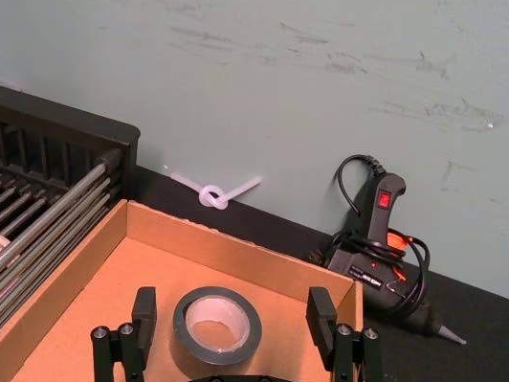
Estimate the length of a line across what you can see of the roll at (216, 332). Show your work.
True size ≈ 5.7 cm
Edge pixels: (172, 332), (261, 332)
Size in the image = 261 - 172 = 89 px
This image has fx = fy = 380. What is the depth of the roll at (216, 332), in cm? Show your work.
Distance = focal length × true size / size in the image = 380 × 5.7 / 89 = 24.3 cm
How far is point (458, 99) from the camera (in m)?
0.28
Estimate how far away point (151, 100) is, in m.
0.38
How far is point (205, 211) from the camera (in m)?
0.38
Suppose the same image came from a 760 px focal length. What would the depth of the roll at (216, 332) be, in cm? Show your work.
Distance = focal length × true size / size in the image = 760 × 5.7 / 89 = 48.7 cm
